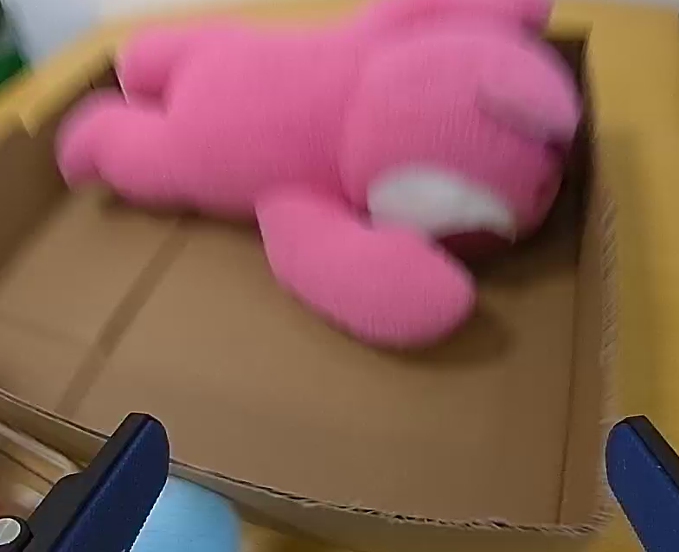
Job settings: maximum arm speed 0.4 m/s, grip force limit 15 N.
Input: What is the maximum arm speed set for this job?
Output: The maximum arm speed is 0.4 m/s.
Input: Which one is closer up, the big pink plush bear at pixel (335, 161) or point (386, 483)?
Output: Point (386, 483)
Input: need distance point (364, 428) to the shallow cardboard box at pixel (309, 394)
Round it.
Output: About 4 centimetres
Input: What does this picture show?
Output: A pink plush toy lies in an open cardboard box on a yellow surface, with two dark blue gripper fingers at the bottom edges of the view.
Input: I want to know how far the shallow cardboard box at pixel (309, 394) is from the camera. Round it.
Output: About 27 centimetres
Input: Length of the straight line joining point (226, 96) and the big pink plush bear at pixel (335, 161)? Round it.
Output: About 10 centimetres
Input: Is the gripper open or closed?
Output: The gripper is open.
